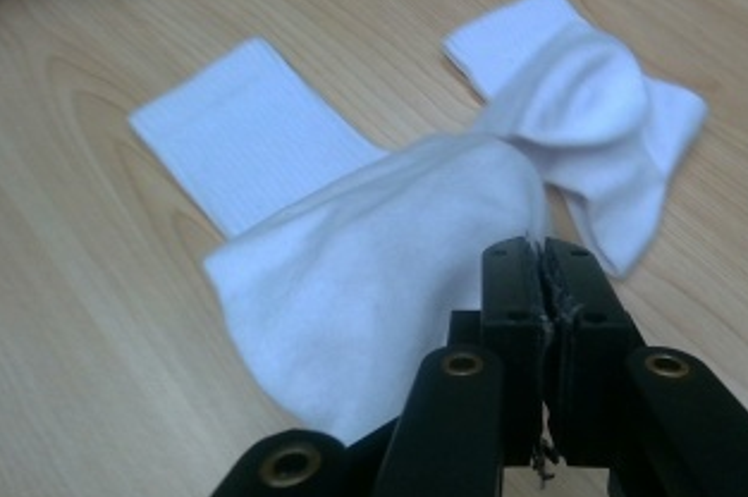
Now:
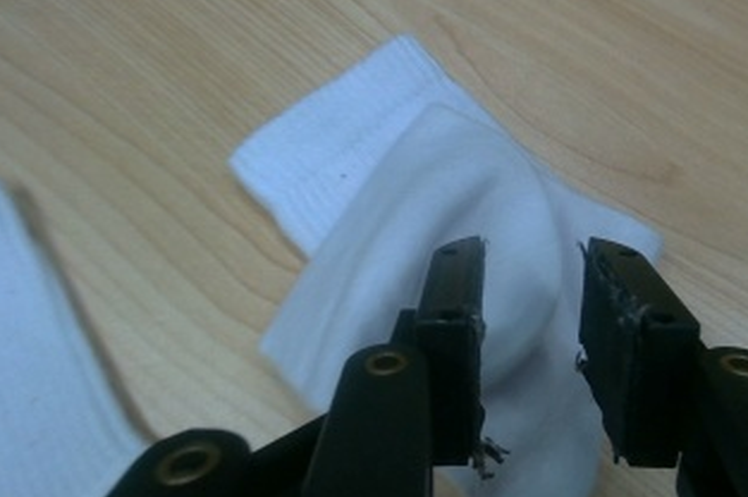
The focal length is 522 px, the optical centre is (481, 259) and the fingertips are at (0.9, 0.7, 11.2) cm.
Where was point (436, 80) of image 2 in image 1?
[569, 13]
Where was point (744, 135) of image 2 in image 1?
out of view
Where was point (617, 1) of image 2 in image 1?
out of view
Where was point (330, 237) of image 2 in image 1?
[502, 91]
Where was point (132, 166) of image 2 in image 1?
[375, 43]
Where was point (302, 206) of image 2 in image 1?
[485, 72]
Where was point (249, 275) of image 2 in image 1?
[448, 109]
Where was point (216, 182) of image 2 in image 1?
[427, 58]
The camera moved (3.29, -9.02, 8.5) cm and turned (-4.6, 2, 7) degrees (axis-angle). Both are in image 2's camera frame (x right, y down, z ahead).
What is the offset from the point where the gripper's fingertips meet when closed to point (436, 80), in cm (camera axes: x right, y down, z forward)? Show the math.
In image 1: (569, 13)
Lens distortion: small
Corrected for the turn = (569, 13) rotated by (4.6, -2, -7) degrees = (519, -47)
Parallax in y = -47 − 80 = -127 px
Pixels from centre = -47 − 259 = -306 px
Depth = (focal length × move down − pixels from centre × move ahead) / parallax = (522 × (-9.02) − (-306) × 8.5) / (-127) = (-4708.44 − (-2601)) / (-127) = -2107.44 / (-127) = 16.6 cm
Right of the camera = (x − centre x) × depth / focal length = (436 − 481) × 16.6 / 522 = -1.4 cm
Down from the camera = (y − centre y) × depth / focal length = (80 − 259) × 16.6 / 522 = -5.7 cm
Offset = (right, down, depth) − fingertips = (-1.4, -5.7, 16.6) − (0.9, 0.7, 11.2) = (-2.3, -6.4, 5.4) cm
Is that point where the fingertips would close? no
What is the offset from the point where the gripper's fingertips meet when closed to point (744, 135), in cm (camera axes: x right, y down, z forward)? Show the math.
In image 1: out of view, so can't triangulate
Depth by eye ≈ 16.5 cm
Right of the camera = (x − centre x) × depth / focal length = (744 − 481) × 16.5 / 522 = 8.3 cm
Down from the camera = (y − centre y) × depth / focal length = (135 − 259) × 16.5 / 522 = -3.9 cm
Offset = (right, down, depth) − fingertips = (8.3, -3.9, 16.5) − (0.9, 0.7, 11.2) = (7.4, -4.6, 5.3) cm
Is that point where the fingertips would close? no
